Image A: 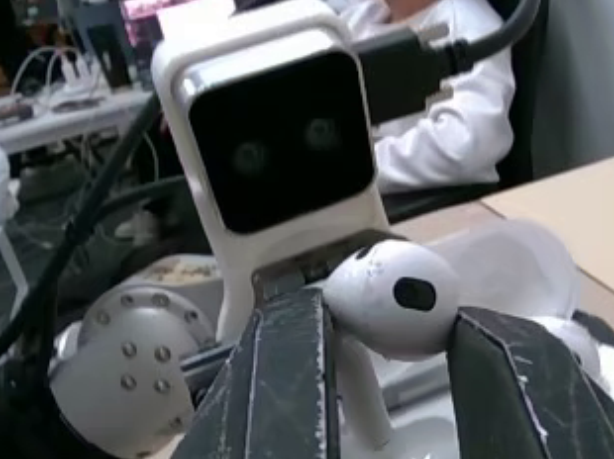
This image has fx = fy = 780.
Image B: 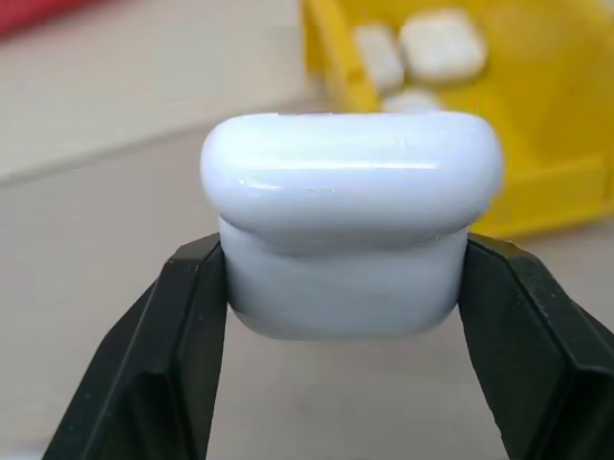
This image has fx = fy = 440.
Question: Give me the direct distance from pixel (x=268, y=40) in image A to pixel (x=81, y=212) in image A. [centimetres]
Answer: 9.0 centimetres.

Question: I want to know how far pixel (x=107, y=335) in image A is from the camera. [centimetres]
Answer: 28.3 centimetres.

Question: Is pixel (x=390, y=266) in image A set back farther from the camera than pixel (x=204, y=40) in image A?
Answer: Nope.

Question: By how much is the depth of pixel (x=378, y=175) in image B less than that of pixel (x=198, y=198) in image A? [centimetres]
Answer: 11.5 centimetres.

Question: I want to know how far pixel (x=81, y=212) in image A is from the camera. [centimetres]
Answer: 24.1 centimetres.

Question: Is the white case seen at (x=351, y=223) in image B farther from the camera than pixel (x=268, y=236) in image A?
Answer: Nope.

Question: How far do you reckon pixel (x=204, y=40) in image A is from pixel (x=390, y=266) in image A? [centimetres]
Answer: 10.2 centimetres.

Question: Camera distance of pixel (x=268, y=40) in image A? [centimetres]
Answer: 18.5 centimetres.

